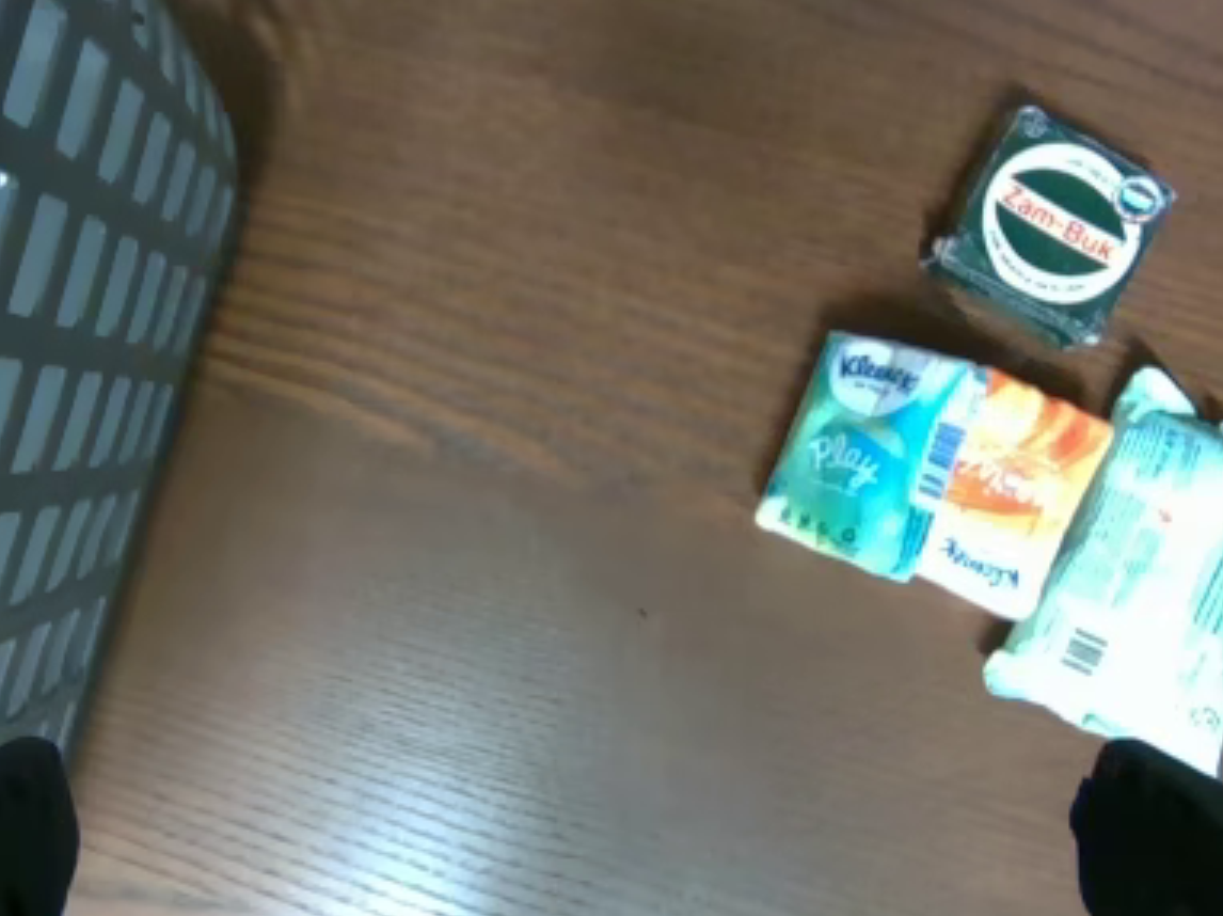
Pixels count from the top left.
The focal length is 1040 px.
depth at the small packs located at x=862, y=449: 34.3 centimetres.
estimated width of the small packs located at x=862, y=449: 5.3 centimetres.
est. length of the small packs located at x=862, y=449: 7.4 centimetres.
